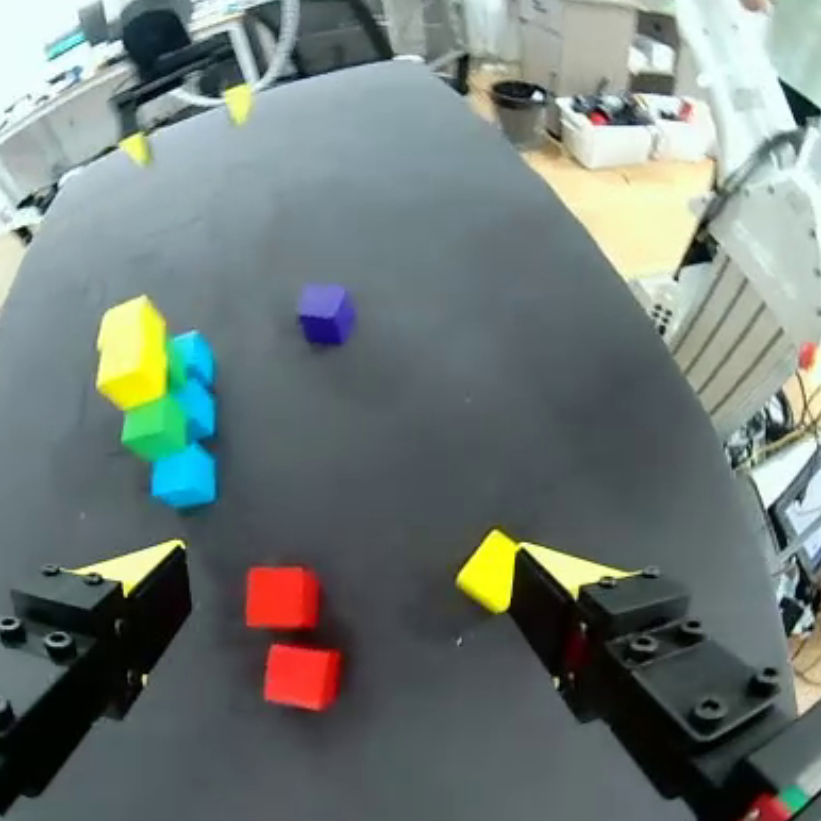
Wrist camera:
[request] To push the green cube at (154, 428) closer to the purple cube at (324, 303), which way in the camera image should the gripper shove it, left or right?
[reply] right
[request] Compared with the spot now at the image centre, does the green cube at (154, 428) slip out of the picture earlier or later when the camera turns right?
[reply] earlier
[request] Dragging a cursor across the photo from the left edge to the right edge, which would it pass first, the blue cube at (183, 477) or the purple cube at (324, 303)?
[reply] the blue cube
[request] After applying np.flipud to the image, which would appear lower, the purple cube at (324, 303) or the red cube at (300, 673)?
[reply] the purple cube
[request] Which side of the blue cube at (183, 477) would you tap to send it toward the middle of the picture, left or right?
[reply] left
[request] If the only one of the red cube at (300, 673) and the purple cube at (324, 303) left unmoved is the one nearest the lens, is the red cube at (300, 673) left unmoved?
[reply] yes
